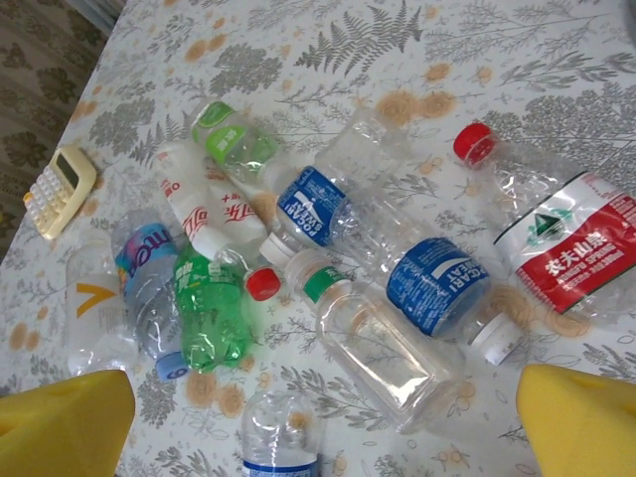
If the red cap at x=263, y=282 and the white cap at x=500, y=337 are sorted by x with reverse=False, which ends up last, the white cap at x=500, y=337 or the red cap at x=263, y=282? the white cap
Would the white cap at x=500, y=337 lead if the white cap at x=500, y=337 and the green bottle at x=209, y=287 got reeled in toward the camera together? yes
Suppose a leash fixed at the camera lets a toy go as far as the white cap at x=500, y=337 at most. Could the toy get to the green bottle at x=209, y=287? no
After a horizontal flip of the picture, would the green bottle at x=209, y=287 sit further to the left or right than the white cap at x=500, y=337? right
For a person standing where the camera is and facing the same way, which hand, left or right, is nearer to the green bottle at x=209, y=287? left
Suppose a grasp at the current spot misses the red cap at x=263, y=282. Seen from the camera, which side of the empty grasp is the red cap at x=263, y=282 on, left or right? left
